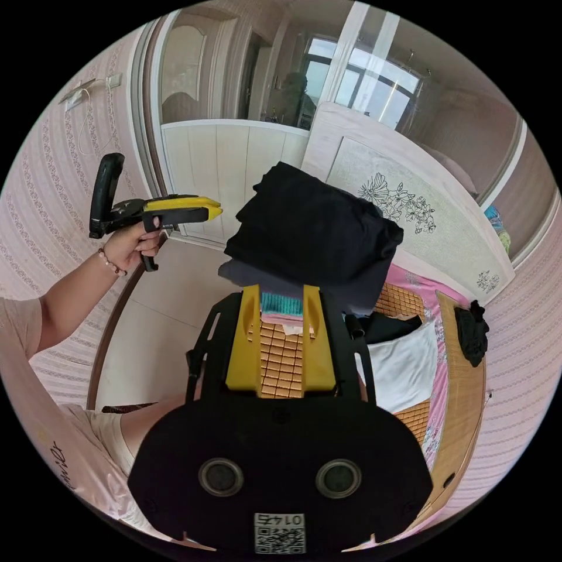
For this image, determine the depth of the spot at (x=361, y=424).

Roughly 3.9 centimetres.

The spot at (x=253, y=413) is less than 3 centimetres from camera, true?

No.

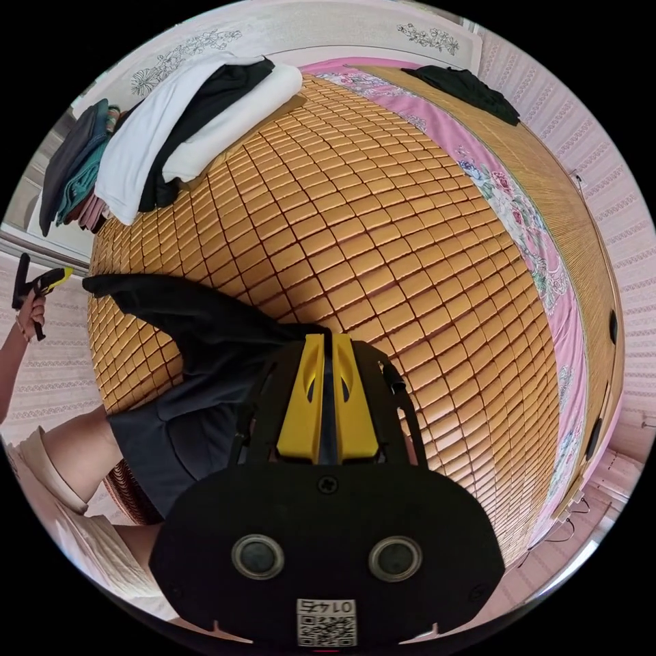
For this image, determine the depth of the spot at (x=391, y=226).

Roughly 21.4 centimetres.

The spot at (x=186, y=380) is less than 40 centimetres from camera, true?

Yes.

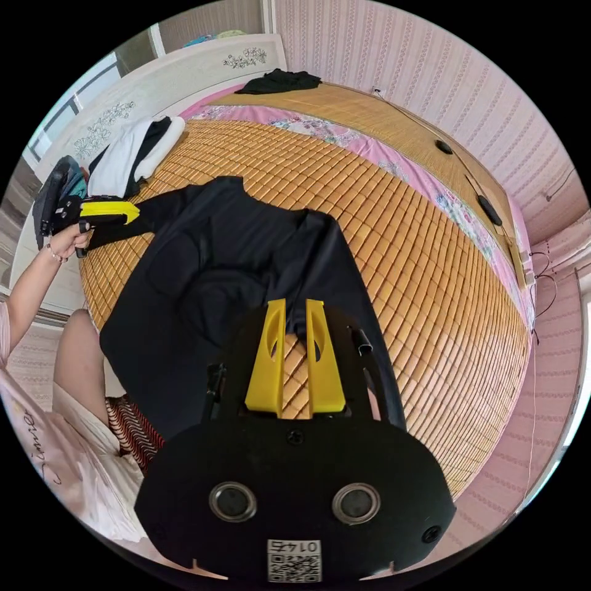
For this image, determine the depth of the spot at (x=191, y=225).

Roughly 32.9 centimetres.

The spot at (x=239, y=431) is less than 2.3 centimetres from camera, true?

No.

